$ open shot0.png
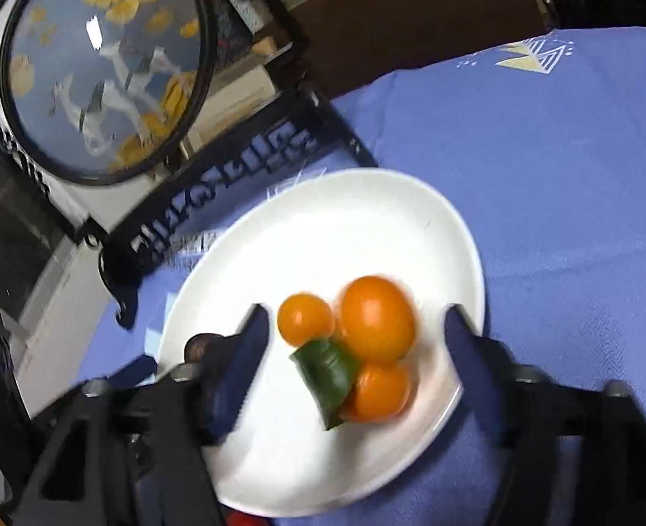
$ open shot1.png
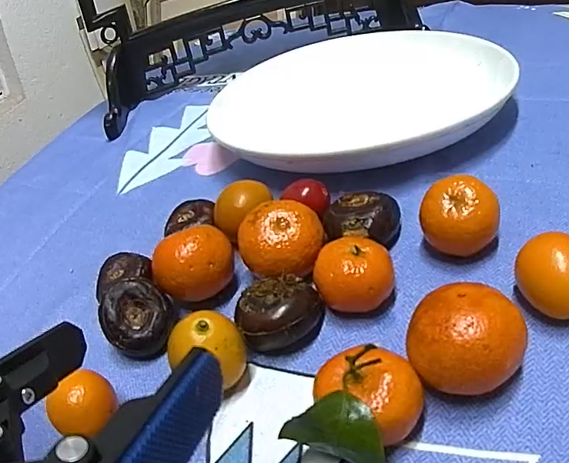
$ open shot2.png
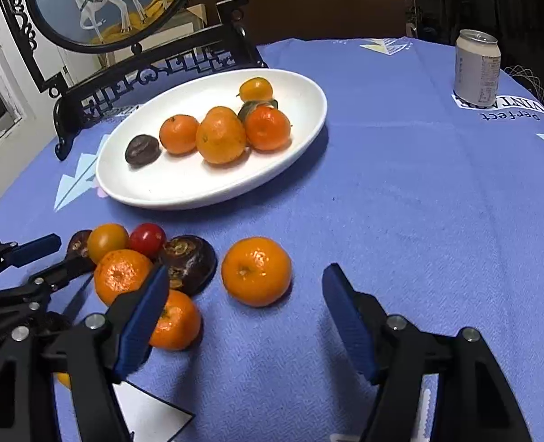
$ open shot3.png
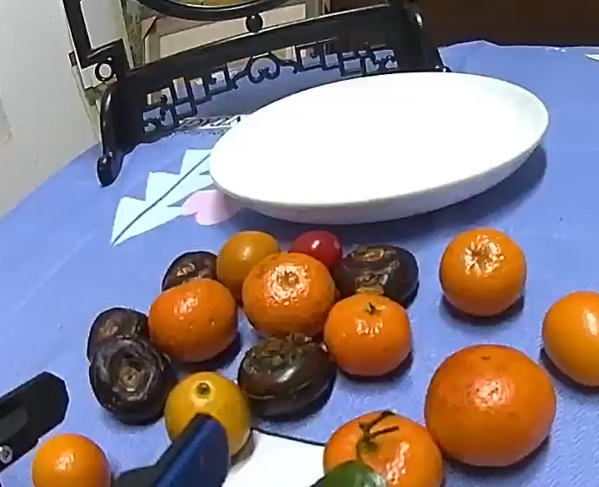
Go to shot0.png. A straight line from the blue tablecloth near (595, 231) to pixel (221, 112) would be 1.277 m long.
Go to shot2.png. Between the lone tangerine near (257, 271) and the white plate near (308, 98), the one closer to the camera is the lone tangerine.
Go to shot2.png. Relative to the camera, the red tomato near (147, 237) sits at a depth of 0.186 m.
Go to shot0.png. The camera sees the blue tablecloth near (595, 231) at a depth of 0.147 m.
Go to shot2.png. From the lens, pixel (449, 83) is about 0.302 m away.
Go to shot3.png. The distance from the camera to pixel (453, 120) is 0.414 m.
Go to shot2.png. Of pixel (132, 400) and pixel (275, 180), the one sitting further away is pixel (275, 180).
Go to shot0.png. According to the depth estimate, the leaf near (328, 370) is 0.135 m from the camera.
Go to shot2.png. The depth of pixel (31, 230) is 0.255 m.
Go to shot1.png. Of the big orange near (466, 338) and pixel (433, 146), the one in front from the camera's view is the big orange near (466, 338).
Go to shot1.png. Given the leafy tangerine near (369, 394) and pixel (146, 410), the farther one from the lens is the leafy tangerine near (369, 394).
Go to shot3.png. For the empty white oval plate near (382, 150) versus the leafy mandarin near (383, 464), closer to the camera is the leafy mandarin.
